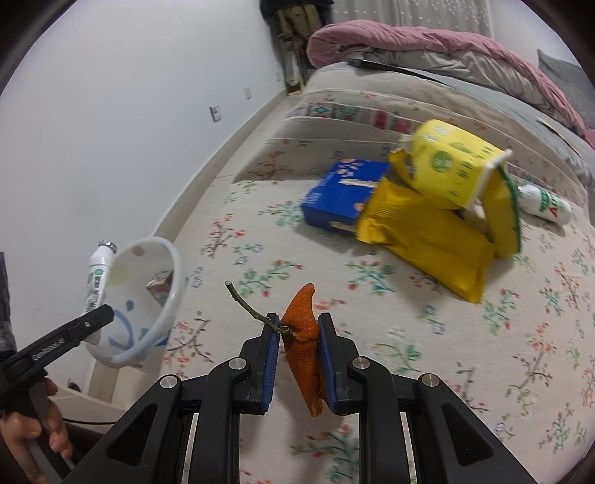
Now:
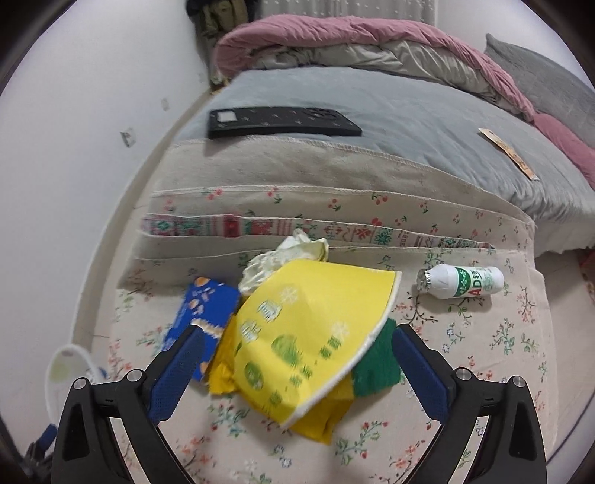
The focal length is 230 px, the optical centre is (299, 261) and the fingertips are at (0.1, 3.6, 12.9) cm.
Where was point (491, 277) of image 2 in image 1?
[562, 201]
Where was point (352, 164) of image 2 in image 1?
[460, 100]
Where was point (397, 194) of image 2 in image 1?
[490, 127]
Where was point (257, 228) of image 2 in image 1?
[399, 126]
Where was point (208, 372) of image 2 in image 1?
[358, 220]
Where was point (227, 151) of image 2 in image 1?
[374, 75]
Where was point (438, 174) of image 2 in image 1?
[513, 121]
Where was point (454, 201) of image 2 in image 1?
[527, 145]
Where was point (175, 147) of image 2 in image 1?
[325, 71]
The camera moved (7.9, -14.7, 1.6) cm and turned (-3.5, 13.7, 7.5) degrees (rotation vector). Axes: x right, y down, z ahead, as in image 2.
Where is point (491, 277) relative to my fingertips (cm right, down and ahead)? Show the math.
Same point in image 1: (562, 201)
Lens distortion: too large to triangulate
Estimated depth ~ 18.6 cm
Right of the camera ~ 21.1 cm
Down from the camera ~ 1.7 cm
Offset = (right, down, depth) - fingertips = (21.1, 1.7, 18.6) - (0.1, 3.6, 12.9) = (21.0, -1.9, 5.7) cm
Between the fingers? no
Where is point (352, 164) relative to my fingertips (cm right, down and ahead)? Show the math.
Same point in image 1: (460, 100)
Lens distortion: too large to triangulate
Estimated depth ~ 18.8 cm
Right of the camera ~ 4.8 cm
Down from the camera ~ -8.7 cm
Offset = (right, down, depth) - fingertips = (4.8, -8.7, 18.8) - (0.1, 3.6, 12.9) = (4.7, -12.3, 5.9) cm
Between the fingers? no
